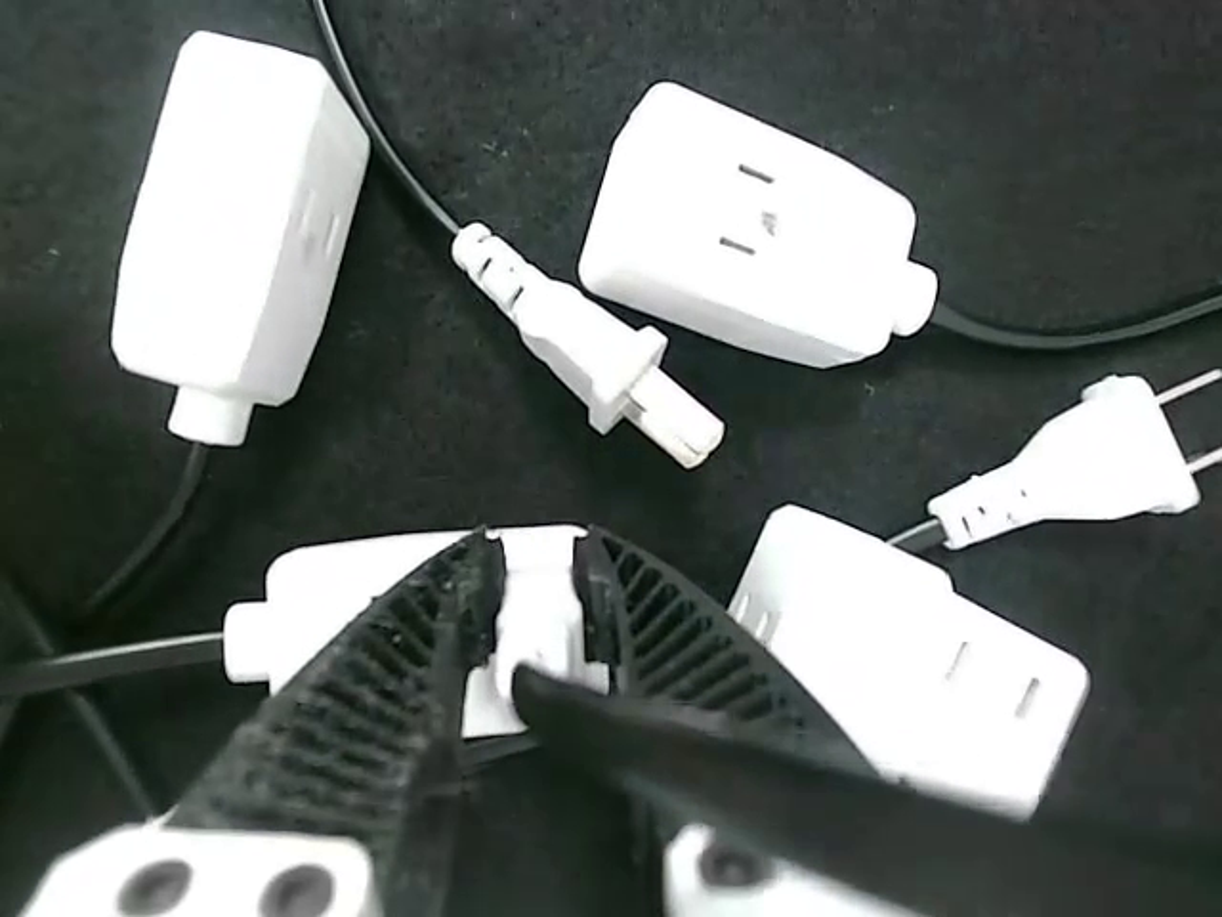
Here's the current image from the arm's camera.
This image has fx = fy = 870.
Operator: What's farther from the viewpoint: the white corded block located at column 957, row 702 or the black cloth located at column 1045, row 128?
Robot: the black cloth
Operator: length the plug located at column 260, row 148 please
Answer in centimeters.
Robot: roughly 5.6 cm
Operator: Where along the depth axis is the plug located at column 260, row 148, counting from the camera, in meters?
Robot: roughly 0.119 m
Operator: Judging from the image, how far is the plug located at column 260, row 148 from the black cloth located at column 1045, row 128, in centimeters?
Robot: roughly 13.2 cm
